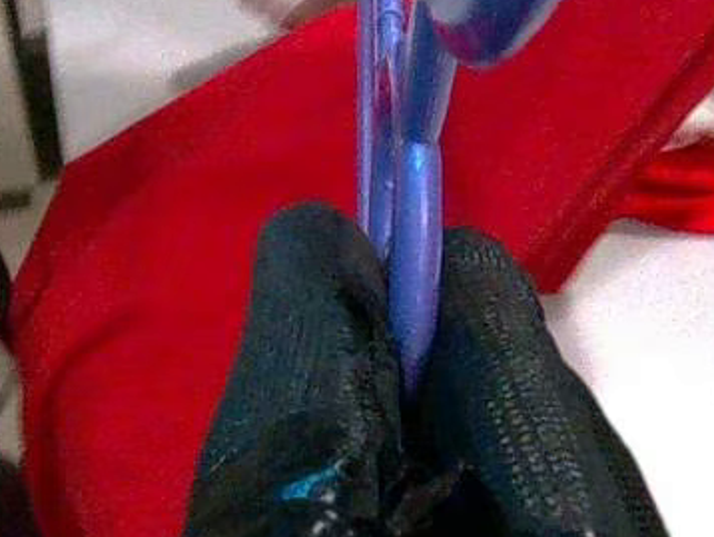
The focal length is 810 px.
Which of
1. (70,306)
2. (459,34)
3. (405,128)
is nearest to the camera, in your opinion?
(459,34)

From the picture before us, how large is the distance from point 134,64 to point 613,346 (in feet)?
1.027

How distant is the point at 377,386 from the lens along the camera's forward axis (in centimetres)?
6.5

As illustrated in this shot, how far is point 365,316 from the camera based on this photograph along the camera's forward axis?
7.0 centimetres

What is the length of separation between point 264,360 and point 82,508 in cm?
23.2

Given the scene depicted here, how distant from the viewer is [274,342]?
6.7 cm

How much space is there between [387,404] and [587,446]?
1.5cm

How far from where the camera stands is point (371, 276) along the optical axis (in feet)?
0.246

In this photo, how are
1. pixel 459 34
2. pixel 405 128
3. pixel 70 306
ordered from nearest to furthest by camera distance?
pixel 459 34
pixel 405 128
pixel 70 306

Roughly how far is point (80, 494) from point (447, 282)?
0.232 m

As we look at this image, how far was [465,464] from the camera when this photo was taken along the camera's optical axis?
2.45 inches

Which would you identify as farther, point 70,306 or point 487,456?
point 70,306

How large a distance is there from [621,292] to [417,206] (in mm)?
313

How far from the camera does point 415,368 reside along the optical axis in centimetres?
7.3

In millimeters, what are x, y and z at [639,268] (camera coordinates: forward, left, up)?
(380, -132, 0)

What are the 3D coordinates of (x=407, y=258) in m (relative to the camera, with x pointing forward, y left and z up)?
(0.075, -0.005, 0.001)

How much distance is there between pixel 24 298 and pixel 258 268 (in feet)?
0.883

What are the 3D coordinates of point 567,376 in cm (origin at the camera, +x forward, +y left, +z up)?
(6.9, -1.8, -0.9)

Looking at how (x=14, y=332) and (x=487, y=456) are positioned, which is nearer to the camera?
(x=487, y=456)

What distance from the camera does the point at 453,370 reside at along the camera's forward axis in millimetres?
69

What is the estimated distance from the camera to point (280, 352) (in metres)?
0.066

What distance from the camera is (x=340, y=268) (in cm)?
7.3

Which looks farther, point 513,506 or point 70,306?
point 70,306
